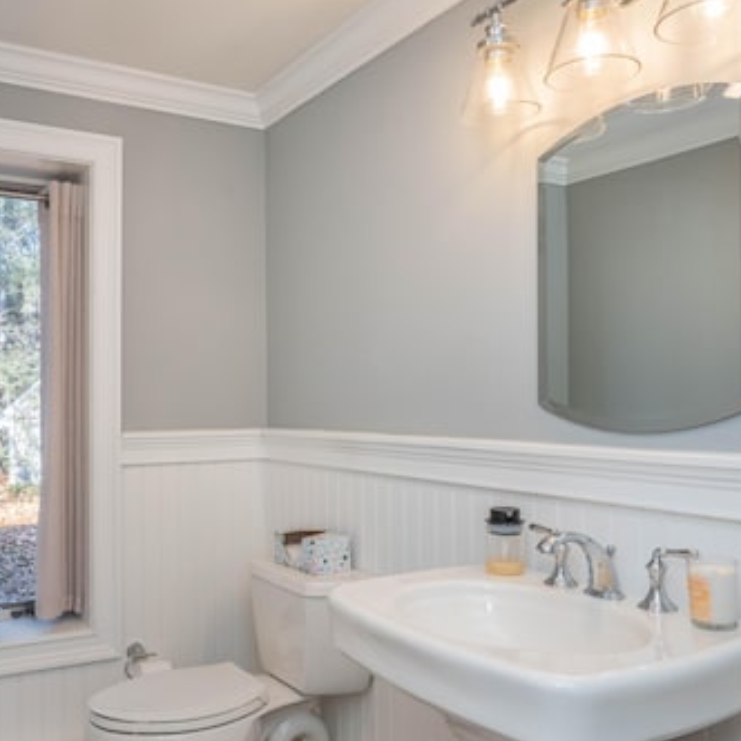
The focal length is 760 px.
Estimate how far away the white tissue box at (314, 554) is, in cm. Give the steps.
Edges: (274, 552), (353, 552)
True size ~ 22.6 cm
Size in pixels = 353 - 274 = 79 px
Distance from the camera = focal length * true size / size in pixels = 760 * 22.6 / 79 = 217.4 cm
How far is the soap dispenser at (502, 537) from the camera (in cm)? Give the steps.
Edges: (505, 505), (505, 577)
True size ~ 15.1 cm
Size in pixels = 577 - 505 = 72 px
Distance from the camera = focal length * true size / size in pixels = 760 * 15.1 / 72 = 159.4 cm
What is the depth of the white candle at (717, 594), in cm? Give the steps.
Edges: (713, 559), (713, 630)
True size ~ 11.2 cm
Size in pixels = 630 - 559 = 71 px
Distance from the camera = focal length * true size / size in pixels = 760 * 11.2 / 71 = 119.9 cm
